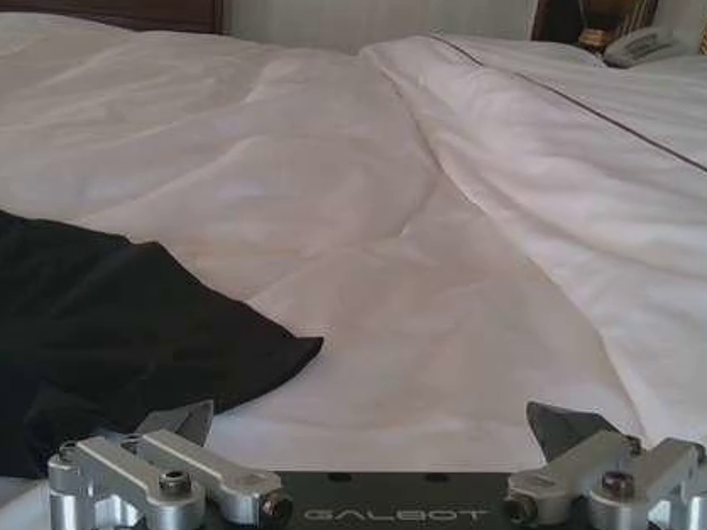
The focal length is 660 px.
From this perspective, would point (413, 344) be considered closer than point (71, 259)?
Yes

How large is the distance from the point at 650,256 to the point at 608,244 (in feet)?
0.123

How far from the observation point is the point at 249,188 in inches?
23.15

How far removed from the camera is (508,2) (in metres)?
3.330

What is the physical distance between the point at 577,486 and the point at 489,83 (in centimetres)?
78.0

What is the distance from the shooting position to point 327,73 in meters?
1.078

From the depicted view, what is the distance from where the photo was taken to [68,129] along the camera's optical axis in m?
0.675

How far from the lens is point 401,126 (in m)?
0.852

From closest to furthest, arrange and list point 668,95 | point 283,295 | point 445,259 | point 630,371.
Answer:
point 630,371, point 283,295, point 445,259, point 668,95

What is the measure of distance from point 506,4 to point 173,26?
5.415 feet

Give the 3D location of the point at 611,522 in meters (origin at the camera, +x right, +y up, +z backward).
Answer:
(0.046, -0.046, -0.118)

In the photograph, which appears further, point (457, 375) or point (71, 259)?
point (71, 259)

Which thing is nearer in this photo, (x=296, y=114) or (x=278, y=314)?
(x=278, y=314)

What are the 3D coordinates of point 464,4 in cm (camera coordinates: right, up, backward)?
(55.5, 130.9, -332.1)

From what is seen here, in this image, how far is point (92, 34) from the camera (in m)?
1.248

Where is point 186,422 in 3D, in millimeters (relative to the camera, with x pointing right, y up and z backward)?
(-42, -40, -167)

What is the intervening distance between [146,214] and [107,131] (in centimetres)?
21.2

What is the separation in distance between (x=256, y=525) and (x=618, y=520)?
0.211 feet

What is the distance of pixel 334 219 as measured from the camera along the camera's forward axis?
55.0cm

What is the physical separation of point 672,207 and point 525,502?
0.408 m

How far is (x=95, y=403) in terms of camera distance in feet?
0.976

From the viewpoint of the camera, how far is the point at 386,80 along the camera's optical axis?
3.854 ft

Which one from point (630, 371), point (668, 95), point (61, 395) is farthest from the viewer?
point (668, 95)
